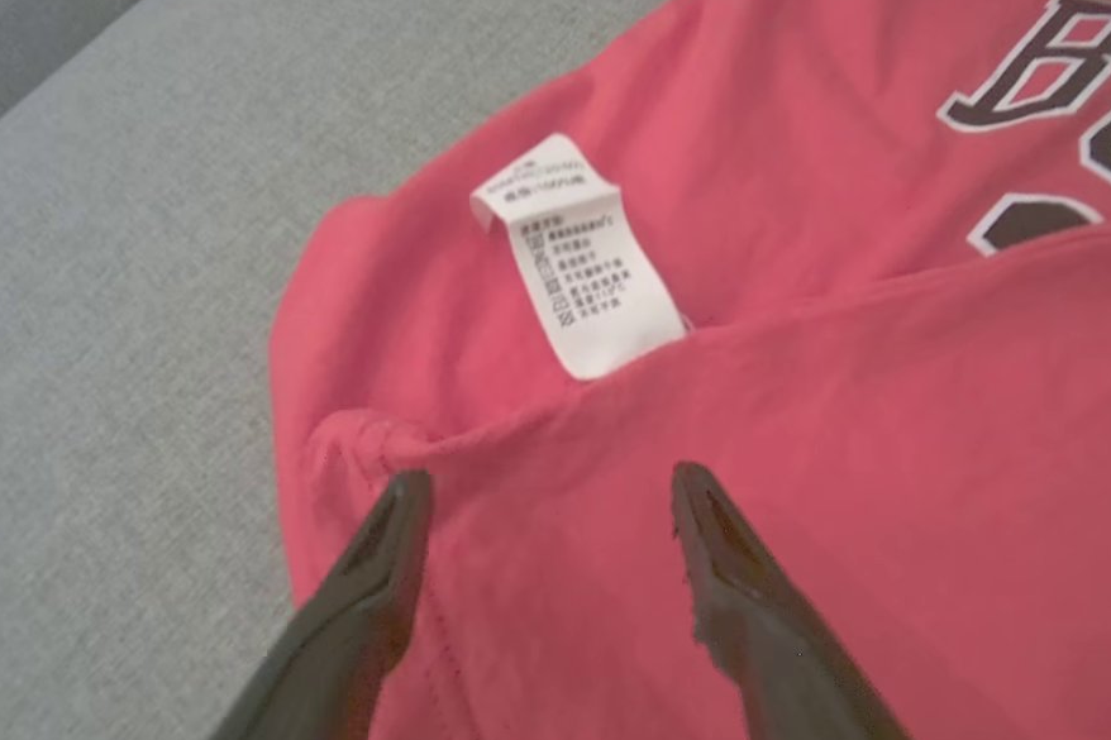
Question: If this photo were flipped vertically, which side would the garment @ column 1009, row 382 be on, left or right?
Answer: right

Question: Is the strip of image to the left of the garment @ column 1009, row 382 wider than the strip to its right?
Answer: yes

